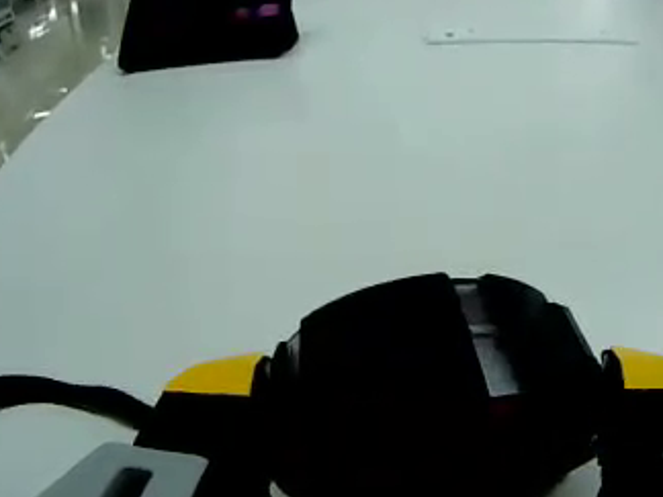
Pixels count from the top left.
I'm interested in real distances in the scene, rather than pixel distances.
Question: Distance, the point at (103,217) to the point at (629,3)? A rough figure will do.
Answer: 96 cm

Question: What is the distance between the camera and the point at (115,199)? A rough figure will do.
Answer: 28 cm

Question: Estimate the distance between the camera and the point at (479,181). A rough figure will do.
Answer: 25 cm

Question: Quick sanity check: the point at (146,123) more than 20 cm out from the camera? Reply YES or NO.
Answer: YES

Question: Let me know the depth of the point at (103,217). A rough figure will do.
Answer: 27 cm

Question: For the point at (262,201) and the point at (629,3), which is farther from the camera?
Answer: The point at (629,3)

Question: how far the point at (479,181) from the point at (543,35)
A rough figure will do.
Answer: 35 cm

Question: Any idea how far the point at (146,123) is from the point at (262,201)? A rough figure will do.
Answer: 18 cm

